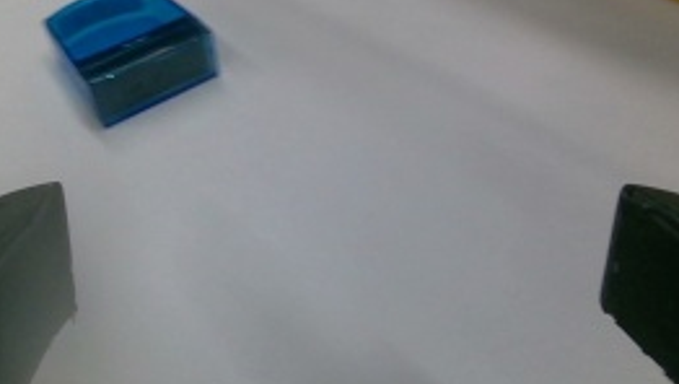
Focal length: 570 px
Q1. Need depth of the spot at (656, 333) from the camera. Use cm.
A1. approx. 8.8 centimeters

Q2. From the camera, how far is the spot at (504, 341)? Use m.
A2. approx. 0.154 meters

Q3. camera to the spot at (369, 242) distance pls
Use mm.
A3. approx. 172 millimeters

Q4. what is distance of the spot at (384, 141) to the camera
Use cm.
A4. approx. 19.9 centimeters

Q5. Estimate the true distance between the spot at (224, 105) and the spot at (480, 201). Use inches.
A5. approx. 3.9 inches

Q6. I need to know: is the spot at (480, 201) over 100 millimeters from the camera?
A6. yes

